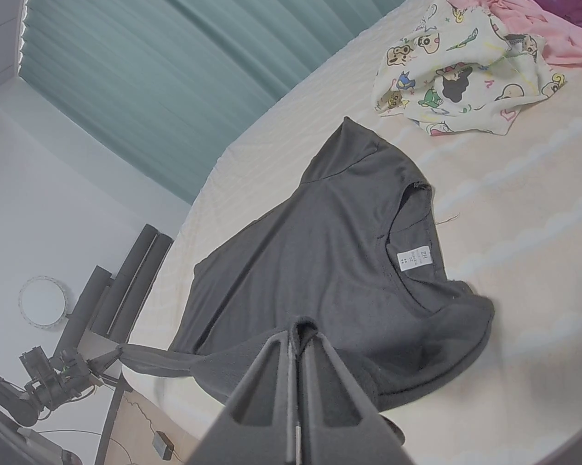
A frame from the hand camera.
Of the two, point (286, 213) and point (369, 193), the one nearest the camera is point (369, 193).
By my estimate, point (289, 290) is 33.1 centimetres from the camera.
Point (286, 213) lies at a distance from point (289, 290) of about 16.2 centimetres.
Point (214, 9) lies at roughly 107.3 centimetres from the camera.
Between point (295, 122) and point (242, 232), the one lying at greater depth is point (295, 122).
Measured from the camera, point (164, 16) is 110.2 centimetres away.
